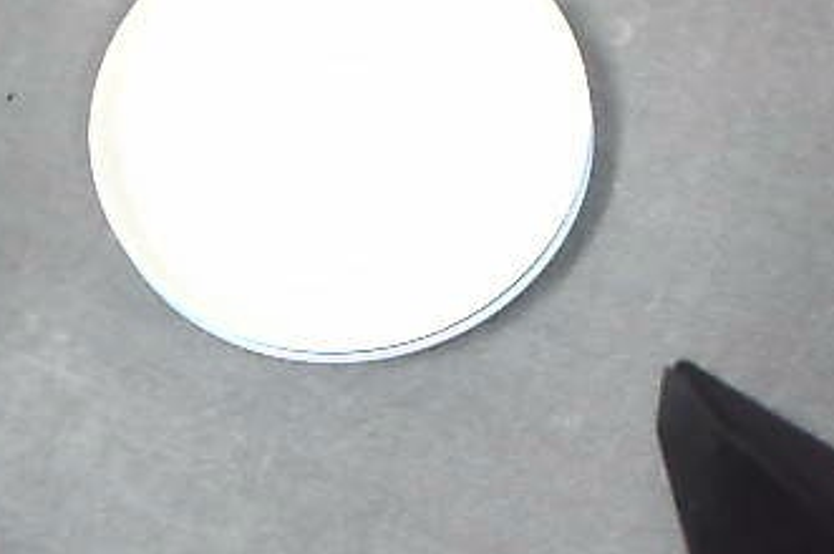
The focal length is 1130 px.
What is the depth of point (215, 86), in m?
0.498
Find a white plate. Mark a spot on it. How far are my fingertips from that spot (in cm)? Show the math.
Where the fingertips would meet: pixel (316, 402), depth ≈ 12.3 cm
White plate: pixel (346, 132), depth ≈ 48.4 cm
Forward = object depth − fingertip depth = 48.4 − 12.3 = 36.1 cm
Right of the fingertips ≈ 1.6 cm
Down from the fingertips ≈ -2.9 cm
Distance = √(forward² + right² + down²) = √(36.1² + 1.6² + (-2.9)²) = 36.3 cm
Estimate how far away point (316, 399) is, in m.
0.430
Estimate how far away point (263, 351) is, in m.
0.430
